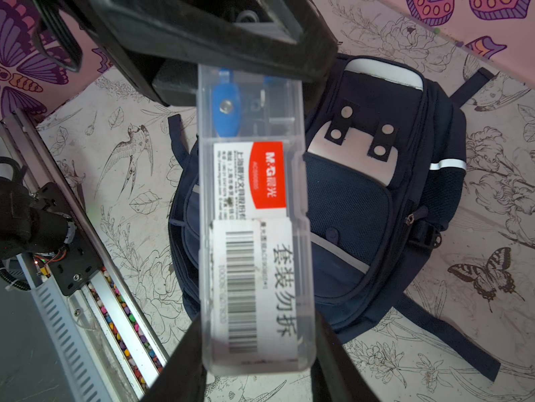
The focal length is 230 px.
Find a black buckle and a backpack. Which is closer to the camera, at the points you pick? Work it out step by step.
Black buckle: pixel (424, 238), depth ≈ 27.9 cm
Backpack: pixel (386, 124), depth ≈ 30.7 cm
Comparison: 27.9 < 30.7
Answer: black buckle
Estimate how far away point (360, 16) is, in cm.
46.8
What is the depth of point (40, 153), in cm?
46.3
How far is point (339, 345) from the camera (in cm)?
7.4
